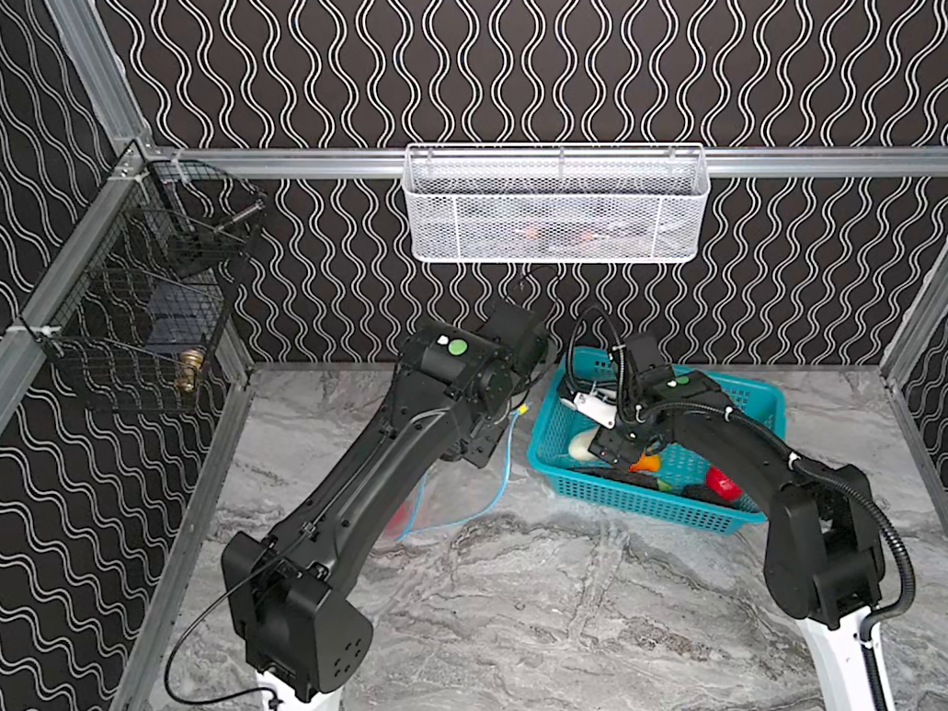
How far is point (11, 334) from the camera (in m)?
0.71
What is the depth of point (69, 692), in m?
0.82
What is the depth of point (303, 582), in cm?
47.4
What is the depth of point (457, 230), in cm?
90.0
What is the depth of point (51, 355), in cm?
72.9
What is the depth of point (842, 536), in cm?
64.5
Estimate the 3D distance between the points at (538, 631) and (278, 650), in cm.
46.4
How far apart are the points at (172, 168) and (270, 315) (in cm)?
30.1
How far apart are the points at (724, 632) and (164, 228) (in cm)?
95.9
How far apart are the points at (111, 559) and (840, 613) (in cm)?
87.5
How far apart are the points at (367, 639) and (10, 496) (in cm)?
46.9
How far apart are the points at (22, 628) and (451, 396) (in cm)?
57.8
